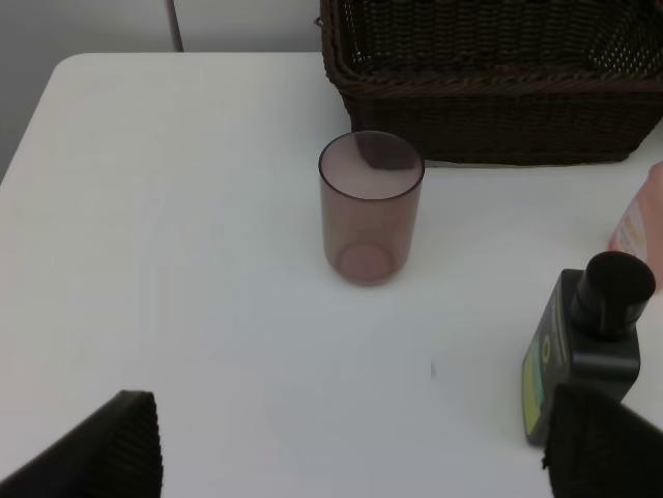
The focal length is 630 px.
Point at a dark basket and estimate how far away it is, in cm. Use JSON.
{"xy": [502, 82], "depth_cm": 46.1}
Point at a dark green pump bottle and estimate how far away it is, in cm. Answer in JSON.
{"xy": [585, 337], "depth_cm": 31.4}
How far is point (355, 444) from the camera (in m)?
0.389
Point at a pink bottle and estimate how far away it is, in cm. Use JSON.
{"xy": [638, 232], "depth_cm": 44.0}
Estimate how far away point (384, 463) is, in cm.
38.1
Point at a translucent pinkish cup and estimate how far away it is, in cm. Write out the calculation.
Position in the image: (371, 171)
Edges: (371, 132), (371, 284)
Size in pixels = 284 − 132 = 152 px
Real size ≈ 11.0 cm
Depth = focal length × real size ÷ size in pixels = 630 × 11.0 ÷ 152 = 45.6 cm
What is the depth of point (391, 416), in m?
0.401
